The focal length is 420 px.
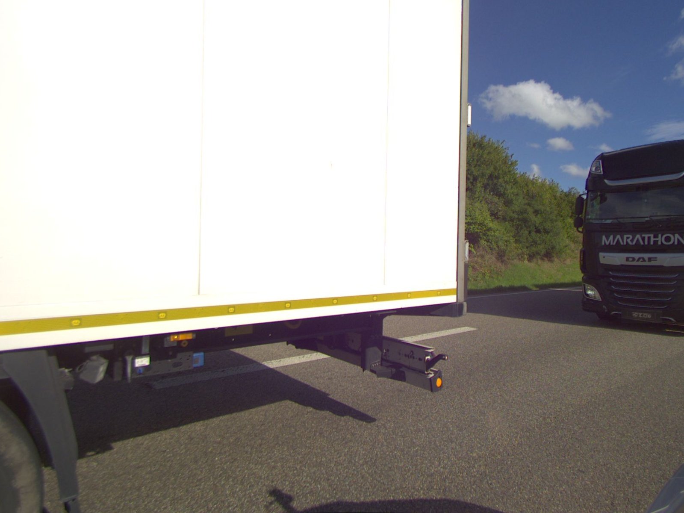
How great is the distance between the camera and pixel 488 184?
32626mm

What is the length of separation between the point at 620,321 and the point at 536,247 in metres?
21.1

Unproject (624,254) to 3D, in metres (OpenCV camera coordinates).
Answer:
(5.80, -0.05, 8.49)

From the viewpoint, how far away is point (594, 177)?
29.6 feet

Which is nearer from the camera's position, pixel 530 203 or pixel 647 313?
pixel 647 313

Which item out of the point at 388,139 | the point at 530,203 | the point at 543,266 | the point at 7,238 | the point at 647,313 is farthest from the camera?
the point at 530,203

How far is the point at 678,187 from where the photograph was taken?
9.40 meters

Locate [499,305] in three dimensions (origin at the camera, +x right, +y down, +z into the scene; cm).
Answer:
(457, 135, 1211)

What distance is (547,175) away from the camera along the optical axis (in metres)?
44.0

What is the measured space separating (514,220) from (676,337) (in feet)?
80.3

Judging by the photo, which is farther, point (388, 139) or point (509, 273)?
point (509, 273)

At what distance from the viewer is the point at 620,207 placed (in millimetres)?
9425

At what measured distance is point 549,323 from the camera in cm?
882

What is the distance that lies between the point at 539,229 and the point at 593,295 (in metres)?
24.0

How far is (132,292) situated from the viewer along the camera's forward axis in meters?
1.85

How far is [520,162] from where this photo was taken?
3247 cm

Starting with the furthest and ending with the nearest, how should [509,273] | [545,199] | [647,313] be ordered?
[545,199], [509,273], [647,313]

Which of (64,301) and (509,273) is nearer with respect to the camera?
(64,301)

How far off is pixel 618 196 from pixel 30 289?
11937 mm

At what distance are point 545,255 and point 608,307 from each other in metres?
25.1

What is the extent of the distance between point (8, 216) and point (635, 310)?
32.6 ft

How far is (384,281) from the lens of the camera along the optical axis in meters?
2.77

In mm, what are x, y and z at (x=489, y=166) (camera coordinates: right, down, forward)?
(11036, -6477, 31290)
